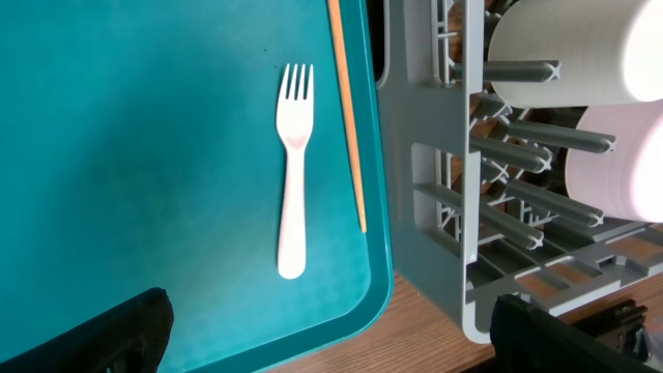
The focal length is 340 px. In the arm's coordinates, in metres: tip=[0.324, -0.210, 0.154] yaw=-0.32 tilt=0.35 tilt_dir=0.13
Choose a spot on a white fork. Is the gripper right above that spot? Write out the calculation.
White fork: at (295, 105)
Going straight down, the gripper lands at: (261, 169)
Gap right in the picture ≈ 0.024 m
Gap up in the picture ≈ 0.044 m
Picture right, in the arm's axes = (cos(yaw), sin(yaw)) = (cos(-0.32), sin(-0.32)) = (0.949, -0.315)
Picture up, in the arm's axes = (-sin(yaw), cos(yaw)) = (0.315, 0.949)
Move = gap right * picture right + gap up * picture up = 0.024 * (0.949, -0.315) + 0.044 * (0.315, 0.949) = (0.037, 0.034) m
Target = tip + move = (0.324, -0.210) + (0.037, 0.034) = (0.361, -0.176) m
Length of the move = sqrt(0.037^2 + 0.034^2) = 0.050 m
Lined up (within 0.02 m)? 0.050 >= 0.02, so no
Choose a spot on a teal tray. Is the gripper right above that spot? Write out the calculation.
Teal tray: at (143, 160)
Going straight down, the gripper lands at: (261, 169)
Gap right in the picture ≈ -0.073 m
Gap up in the picture ≈ 0.012 m
Picture right, in the arm's axes = (cos(yaw), sin(yaw)) = (cos(-0.32), sin(-0.32)) = (0.949, -0.315)
Picture up, in the arm's axes = (-sin(yaw), cos(yaw)) = (0.315, 0.949)
Move = gap right * picture right + gap up * picture up = -0.073 * (0.949, -0.315) + 0.012 * (0.315, 0.949) = (-0.065, 0.034) m
Target = tip + move = (0.324, -0.210) + (-0.065, 0.034) = (0.259, -0.176) m
Length of the move = sqrt((-0.065)^2 + 0.034^2) = 0.073 m
Lined up (within 0.02 m)? 0.073 >= 0.02, so no
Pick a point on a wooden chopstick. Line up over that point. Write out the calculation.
Wooden chopstick: at (342, 74)
Going straight down, the gripper lands at: (261, 169)
Gap right in the picture ≈ 0.058 m
Gap up in the picture ≈ 0.064 m
Picture right, in the arm's axes = (cos(yaw), sin(yaw)) = (cos(-0.32), sin(-0.32)) = (0.949, -0.315)
Picture up, in the arm's axes = (-sin(yaw), cos(yaw)) = (0.315, 0.949)
Move = gap right * picture right + gap up * picture up = 0.058 * (0.949, -0.315) + 0.064 * (0.315, 0.949) = (0.075, 0.042) m
Target = tip + move = (0.324, -0.210) + (0.075, 0.042) = (0.399, -0.168) m
Length of the move = sqrt(0.075^2 + 0.042^2) = 0.086 m
Lined up already (within 0.02 m)? 0.086 >= 0.02, so no
